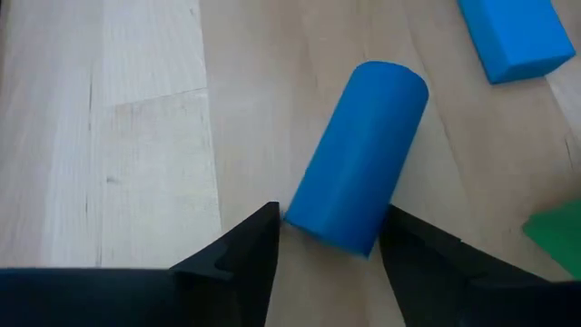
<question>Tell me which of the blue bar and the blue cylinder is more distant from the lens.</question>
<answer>the blue bar</answer>
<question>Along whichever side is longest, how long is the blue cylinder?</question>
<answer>5.9 centimeters</answer>
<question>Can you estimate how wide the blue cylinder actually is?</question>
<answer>2.7 centimeters</answer>
